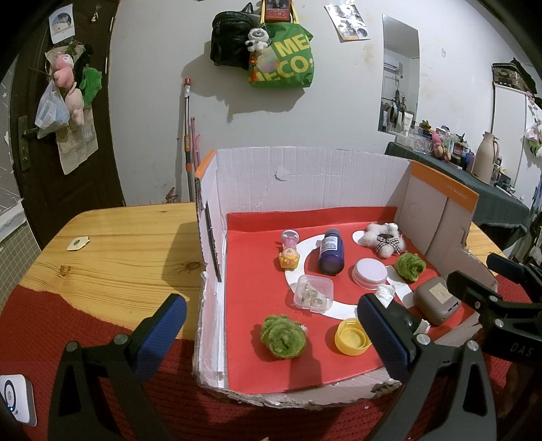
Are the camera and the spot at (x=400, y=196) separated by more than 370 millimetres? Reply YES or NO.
NO
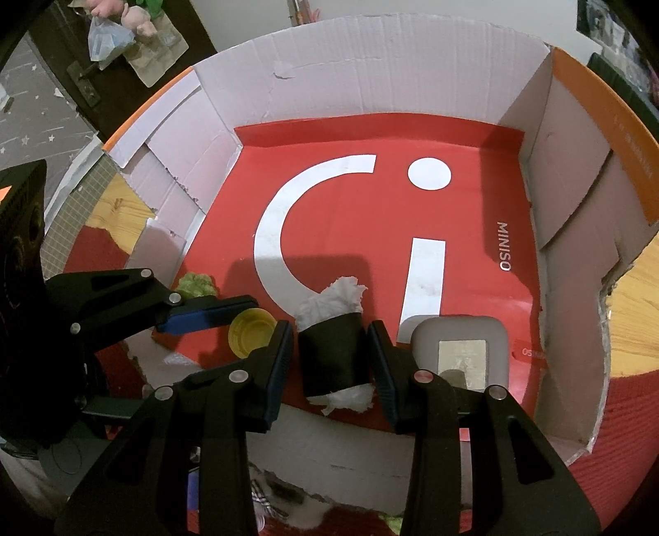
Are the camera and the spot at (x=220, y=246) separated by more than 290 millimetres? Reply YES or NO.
NO
